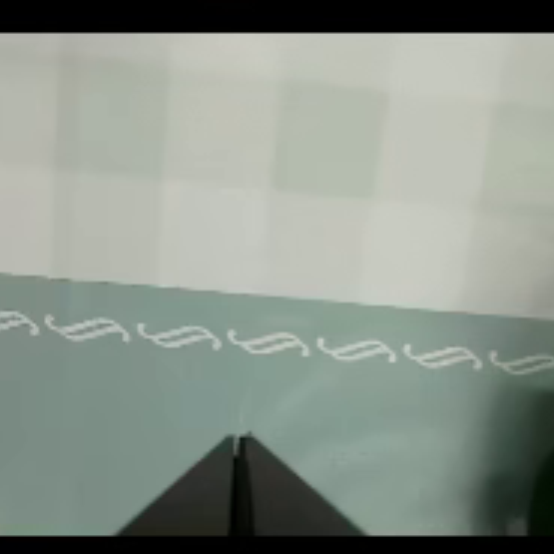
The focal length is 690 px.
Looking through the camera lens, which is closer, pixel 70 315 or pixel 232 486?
pixel 232 486

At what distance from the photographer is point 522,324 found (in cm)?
29.6

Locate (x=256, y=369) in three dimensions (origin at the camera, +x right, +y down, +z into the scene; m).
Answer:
(-0.009, 0.039, 0.283)

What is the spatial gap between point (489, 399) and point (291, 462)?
89 millimetres

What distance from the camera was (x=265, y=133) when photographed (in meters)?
0.266

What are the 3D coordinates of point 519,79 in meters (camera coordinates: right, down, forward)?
(0.092, -0.075, 0.275)

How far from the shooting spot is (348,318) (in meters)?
0.285

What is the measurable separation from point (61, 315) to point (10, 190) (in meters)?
0.052

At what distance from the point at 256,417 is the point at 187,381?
3.3cm

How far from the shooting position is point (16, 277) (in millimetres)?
264

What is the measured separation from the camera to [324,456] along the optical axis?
0.969 ft

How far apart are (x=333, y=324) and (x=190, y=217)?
7.4cm

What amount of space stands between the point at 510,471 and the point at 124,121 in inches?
8.76

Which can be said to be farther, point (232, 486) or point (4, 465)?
point (4, 465)

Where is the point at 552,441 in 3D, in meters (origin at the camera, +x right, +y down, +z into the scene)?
(0.121, 0.073, 0.307)

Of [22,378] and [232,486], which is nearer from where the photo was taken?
[232,486]

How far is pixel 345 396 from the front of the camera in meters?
0.291

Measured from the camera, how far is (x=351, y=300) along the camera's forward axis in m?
0.284

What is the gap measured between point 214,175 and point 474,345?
0.428 feet

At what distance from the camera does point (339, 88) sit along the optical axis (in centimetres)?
26.7

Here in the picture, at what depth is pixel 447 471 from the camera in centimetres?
30.4
